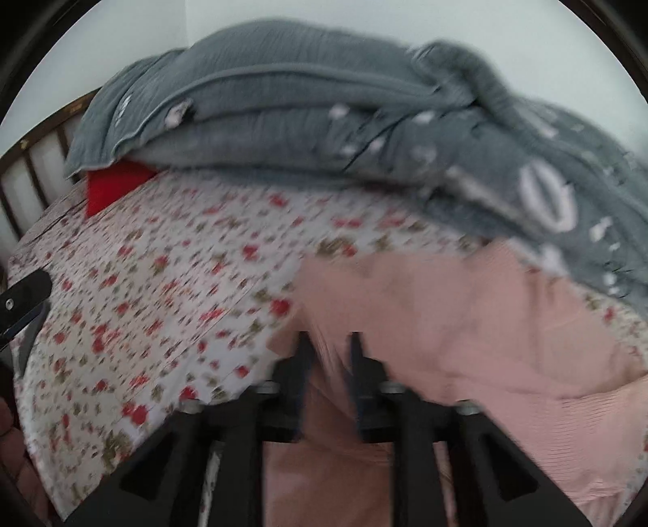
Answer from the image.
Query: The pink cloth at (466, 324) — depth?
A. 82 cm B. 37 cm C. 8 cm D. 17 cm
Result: D
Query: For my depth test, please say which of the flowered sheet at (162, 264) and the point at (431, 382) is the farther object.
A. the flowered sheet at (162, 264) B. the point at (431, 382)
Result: A
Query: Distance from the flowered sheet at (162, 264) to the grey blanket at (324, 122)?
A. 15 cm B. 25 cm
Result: B
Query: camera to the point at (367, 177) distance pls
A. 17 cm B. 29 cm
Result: B
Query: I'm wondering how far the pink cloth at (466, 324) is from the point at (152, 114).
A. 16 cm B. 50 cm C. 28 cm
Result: B
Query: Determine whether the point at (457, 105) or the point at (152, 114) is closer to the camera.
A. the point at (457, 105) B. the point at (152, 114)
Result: A
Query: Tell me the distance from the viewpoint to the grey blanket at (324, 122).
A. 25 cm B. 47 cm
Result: A
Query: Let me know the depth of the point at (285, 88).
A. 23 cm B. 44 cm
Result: A
